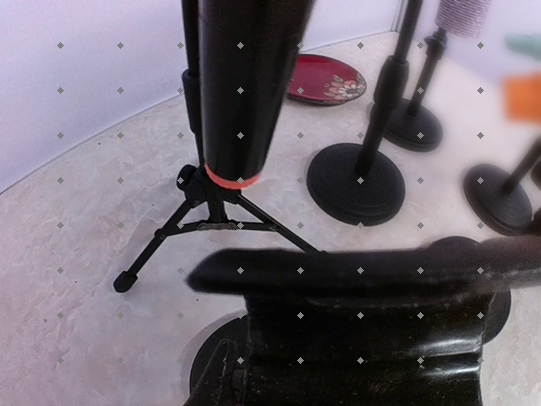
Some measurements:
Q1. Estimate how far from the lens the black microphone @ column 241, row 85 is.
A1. About 3.7 in.

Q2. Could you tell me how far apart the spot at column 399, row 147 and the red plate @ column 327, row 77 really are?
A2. About 6.9 in.

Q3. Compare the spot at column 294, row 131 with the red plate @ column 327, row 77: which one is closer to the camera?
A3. The spot at column 294, row 131.

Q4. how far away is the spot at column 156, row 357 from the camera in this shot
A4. About 7.9 in.

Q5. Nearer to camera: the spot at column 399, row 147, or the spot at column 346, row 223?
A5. The spot at column 346, row 223.

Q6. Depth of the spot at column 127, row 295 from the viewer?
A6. About 9.1 in.

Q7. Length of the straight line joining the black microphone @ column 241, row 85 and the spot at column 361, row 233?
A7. About 8.7 in.

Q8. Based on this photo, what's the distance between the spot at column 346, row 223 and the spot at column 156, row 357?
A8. About 8.3 in.

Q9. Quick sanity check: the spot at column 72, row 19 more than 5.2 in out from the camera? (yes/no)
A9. Yes.

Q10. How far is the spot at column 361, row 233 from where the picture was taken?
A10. About 11.0 in.

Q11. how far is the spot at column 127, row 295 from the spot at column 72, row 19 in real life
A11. About 12.7 in.

